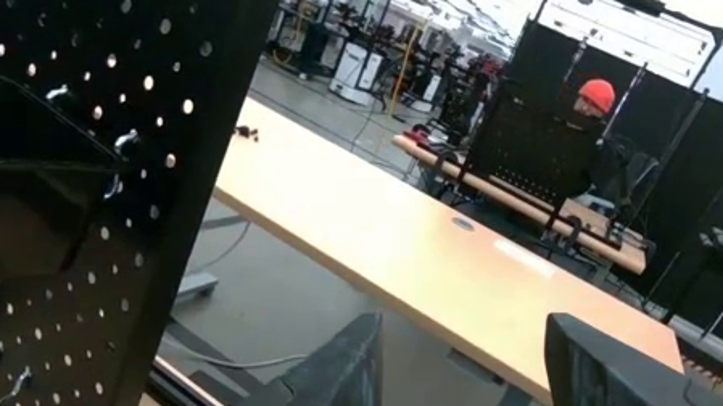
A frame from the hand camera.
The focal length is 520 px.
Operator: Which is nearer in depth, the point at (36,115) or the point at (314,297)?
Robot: point at (36,115)
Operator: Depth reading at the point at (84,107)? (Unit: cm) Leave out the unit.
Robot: 25.2
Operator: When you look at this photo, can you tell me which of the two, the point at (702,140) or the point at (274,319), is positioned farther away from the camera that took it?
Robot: point at (702,140)
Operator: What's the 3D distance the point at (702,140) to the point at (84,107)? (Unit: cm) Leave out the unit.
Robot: 416.4
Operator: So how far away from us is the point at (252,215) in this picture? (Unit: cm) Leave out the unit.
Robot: 104.7
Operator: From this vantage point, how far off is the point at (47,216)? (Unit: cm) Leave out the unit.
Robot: 20.8
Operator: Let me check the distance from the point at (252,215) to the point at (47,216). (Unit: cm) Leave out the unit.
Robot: 84.4
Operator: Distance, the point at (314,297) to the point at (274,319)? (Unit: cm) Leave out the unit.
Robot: 30.8
